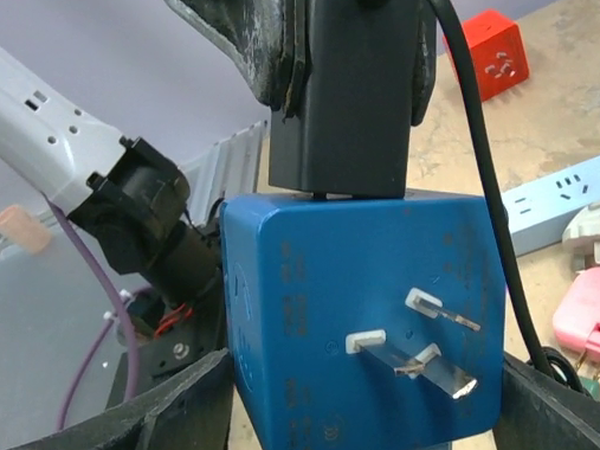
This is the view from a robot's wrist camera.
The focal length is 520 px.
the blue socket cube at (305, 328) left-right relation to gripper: left
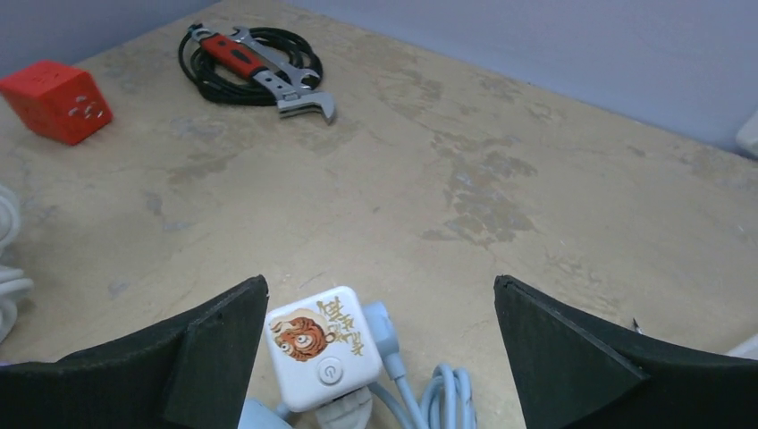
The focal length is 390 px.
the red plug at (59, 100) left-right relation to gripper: left
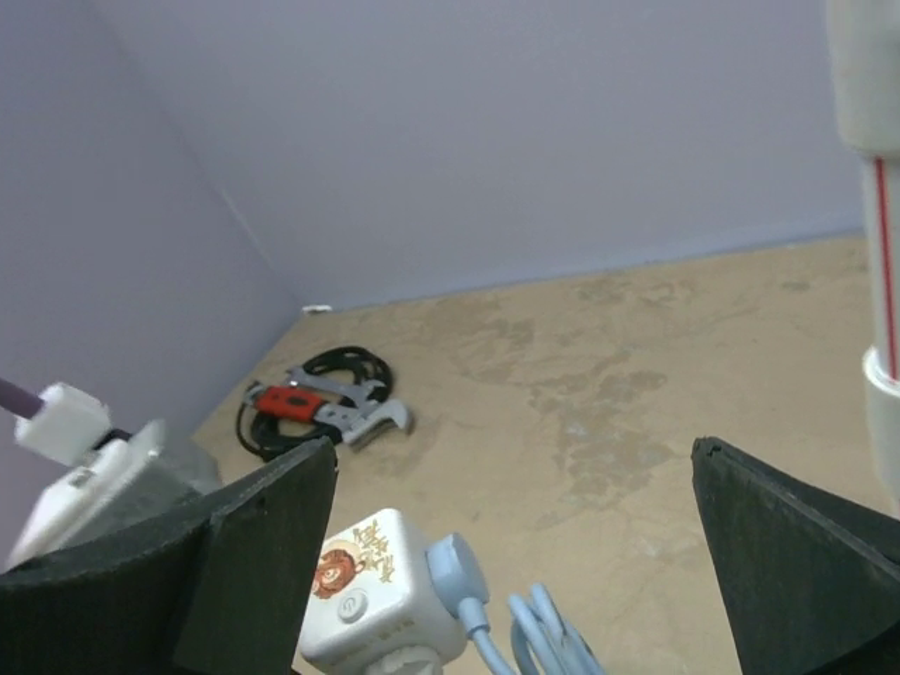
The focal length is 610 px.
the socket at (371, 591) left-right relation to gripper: left
